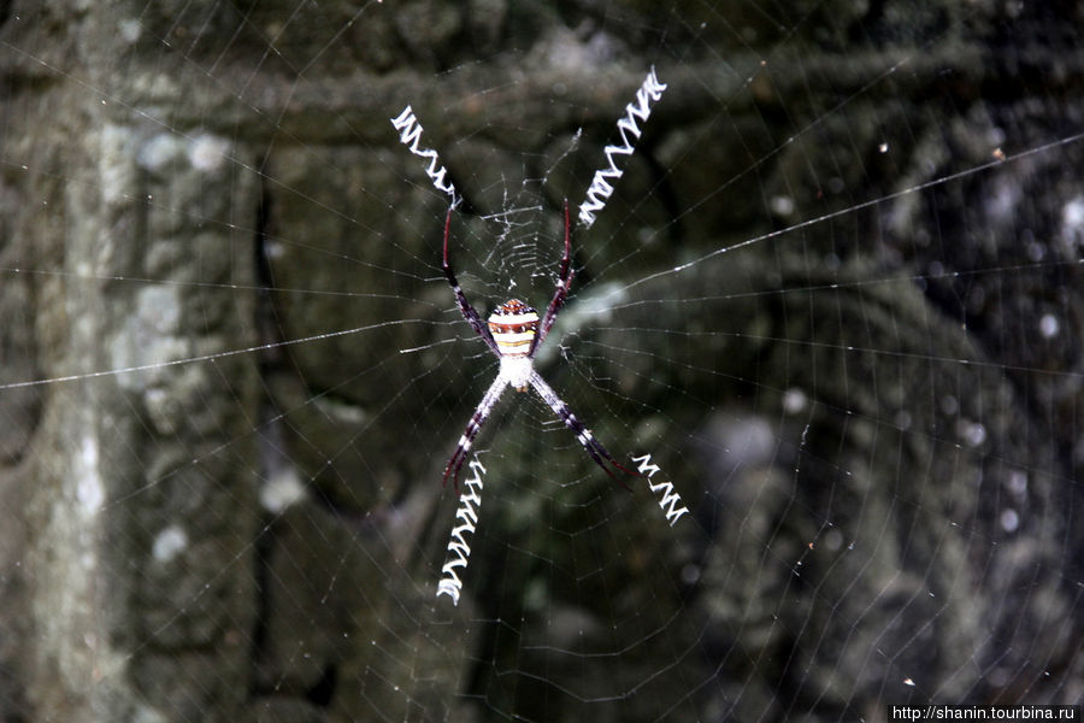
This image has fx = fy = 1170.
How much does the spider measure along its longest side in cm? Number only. 4
